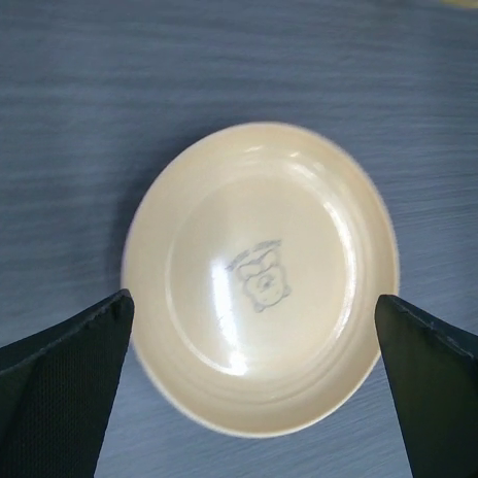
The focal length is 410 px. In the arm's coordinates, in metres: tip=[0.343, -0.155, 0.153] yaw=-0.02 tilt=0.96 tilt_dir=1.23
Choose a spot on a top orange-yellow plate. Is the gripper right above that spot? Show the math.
Top orange-yellow plate: pixel (262, 258)
Where the gripper would land: (181, 281)
Error right in the image ≈ 0.059 m
Error up in the image ≈ 0.014 m
Image right, in the arm's axes = (cos(yaw), sin(yaw)) = (cos(-0.02), sin(-0.02)) = (1.000, -0.020)
Image up, in the arm's axes = (-sin(yaw), cos(yaw)) = (0.020, 1.000)
Move = error right × image right + error up × image up = 0.059 × (1.000, -0.020) + 0.014 × (0.020, 1.000) = (0.059, 0.013) m
Target = tip + move = (0.343, -0.155) + (0.059, 0.013) = (0.402, -0.142) m
Length of the move = √(0.059² + 0.013²) = 0.060 m
Lined up (within 0.02 m)? 0.060 ≥ 0.02, so no
